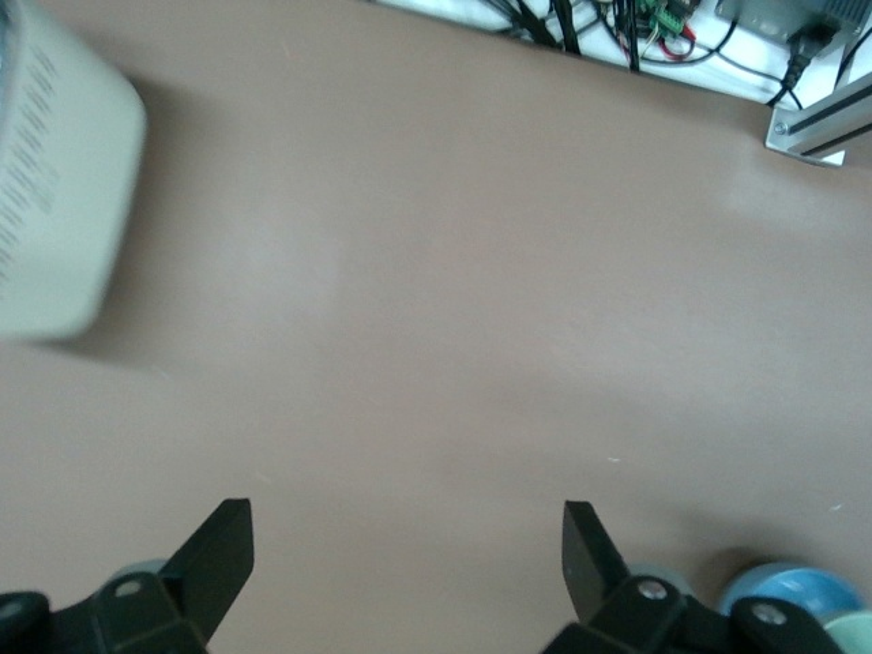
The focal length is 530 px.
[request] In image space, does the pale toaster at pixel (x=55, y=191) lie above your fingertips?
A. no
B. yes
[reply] B
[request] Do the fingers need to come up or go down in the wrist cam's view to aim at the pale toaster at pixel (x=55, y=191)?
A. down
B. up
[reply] B
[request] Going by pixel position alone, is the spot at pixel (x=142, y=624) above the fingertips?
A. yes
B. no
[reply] B
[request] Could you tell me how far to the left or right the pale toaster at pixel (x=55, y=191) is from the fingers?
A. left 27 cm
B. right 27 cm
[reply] A
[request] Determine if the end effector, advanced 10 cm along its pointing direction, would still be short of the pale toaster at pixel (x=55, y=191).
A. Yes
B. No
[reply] A
